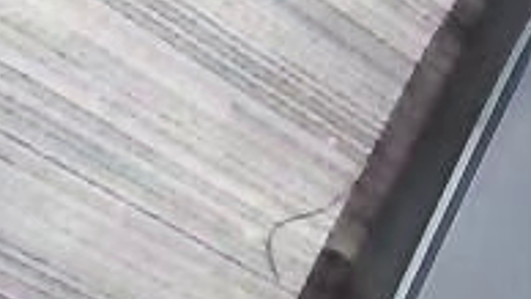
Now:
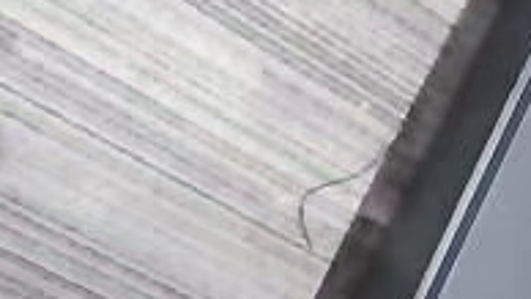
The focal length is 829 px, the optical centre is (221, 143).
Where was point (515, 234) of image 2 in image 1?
[477, 269]
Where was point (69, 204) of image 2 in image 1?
[39, 236]
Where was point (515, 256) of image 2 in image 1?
[477, 290]
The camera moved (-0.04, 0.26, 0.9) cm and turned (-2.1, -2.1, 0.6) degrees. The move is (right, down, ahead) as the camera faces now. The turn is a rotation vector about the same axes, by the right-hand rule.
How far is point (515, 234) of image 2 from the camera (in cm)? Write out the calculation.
Same point in image 1: (477, 269)
Lens distortion: small
Without the rotation = (477, 269) rotated by (2.1, 2.1, -0.6) degrees = (511, 237)
Shift in x = 511 - 515 = -4 px, too small to triangulate
Depth ≈ 51.4 cm
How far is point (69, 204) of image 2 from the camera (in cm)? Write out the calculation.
Same point in image 1: (39, 236)
Lens distortion: small
Without the rotation = (39, 236) rotated by (2.1, 2.1, -0.6) degrees = (72, 206)
Shift in x = 72 - 69 = 3 px, too small to triangulate
Depth ≈ 55.9 cm
